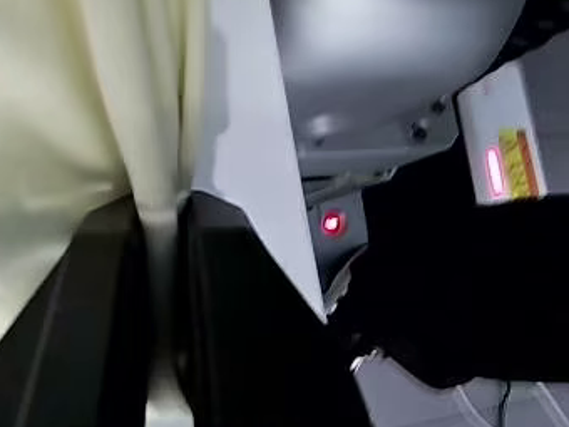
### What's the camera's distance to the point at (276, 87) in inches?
About 4.7 in from the camera.

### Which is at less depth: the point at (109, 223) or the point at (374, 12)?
Pretty sure it's the point at (109, 223).

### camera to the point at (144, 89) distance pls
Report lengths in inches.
Estimated at 3.2 in.

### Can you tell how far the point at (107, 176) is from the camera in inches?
The point at (107, 176) sits about 3.3 in away.

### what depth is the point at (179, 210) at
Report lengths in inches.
Around 3.2 in.

